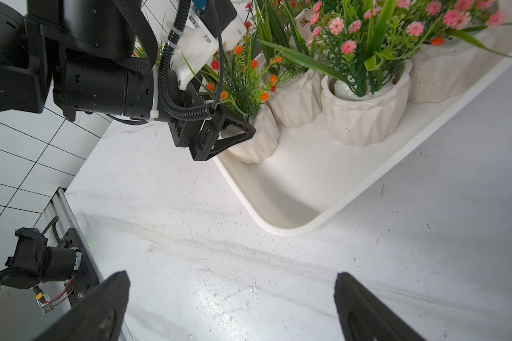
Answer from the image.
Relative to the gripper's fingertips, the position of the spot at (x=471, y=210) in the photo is higher.
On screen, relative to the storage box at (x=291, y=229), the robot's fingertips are lower.
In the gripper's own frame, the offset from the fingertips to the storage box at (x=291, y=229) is 2.4 inches right, 2.6 inches down and 4.1 inches forward.
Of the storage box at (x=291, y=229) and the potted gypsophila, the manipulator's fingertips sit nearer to the storage box.
